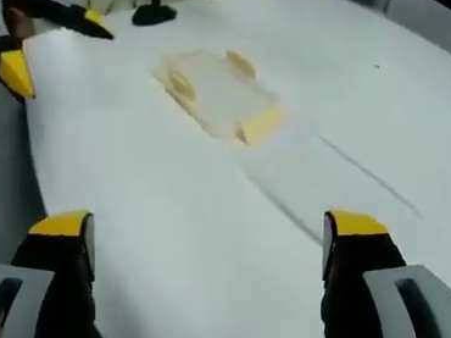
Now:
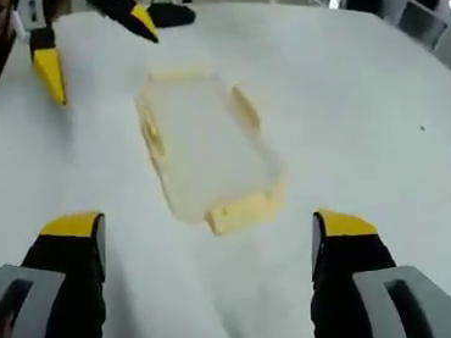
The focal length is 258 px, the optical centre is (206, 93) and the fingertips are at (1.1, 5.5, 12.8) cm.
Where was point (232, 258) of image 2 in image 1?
[262, 162]
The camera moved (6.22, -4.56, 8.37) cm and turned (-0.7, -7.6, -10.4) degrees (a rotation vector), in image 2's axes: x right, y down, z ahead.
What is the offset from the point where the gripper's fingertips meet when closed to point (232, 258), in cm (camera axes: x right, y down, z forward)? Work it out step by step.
Same point in image 1: (262, 162)
Lens distortion: too large to triangulate
Estimated depth ≈ 16.2 cm
Right of the camera ≈ 1.9 cm
Down from the camera ≈ 12.2 cm
From the fingertips = (right, down, depth) − fingertips = (1.9, 12.2, 16.2) − (1.1, 5.5, 12.8) = (0.8, 6.7, 3.4) cm
If I closed now, would that point be between the fingertips? no
